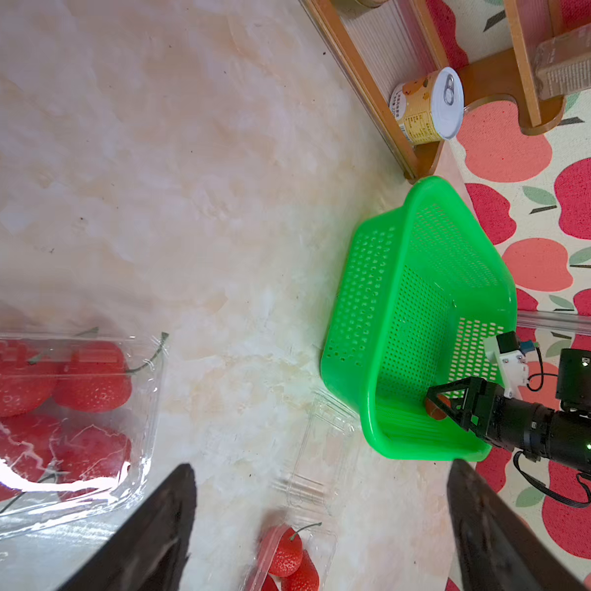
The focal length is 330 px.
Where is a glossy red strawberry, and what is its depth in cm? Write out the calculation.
Pixel: (94, 450)
Edges: (91, 424), (96, 489)
Apparent size = sqrt((96 - 91)^2 + (489 - 424)^2) = 65 px
Physical size: about 3.8 cm
Depth = focal length * physical size / apparent size = 330 * 3.8 / 65 = 19.3 cm
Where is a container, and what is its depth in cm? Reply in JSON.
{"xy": [426, 296], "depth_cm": 51.9}
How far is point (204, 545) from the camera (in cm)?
28.4
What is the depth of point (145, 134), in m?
0.233
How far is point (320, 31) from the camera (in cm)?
33.6
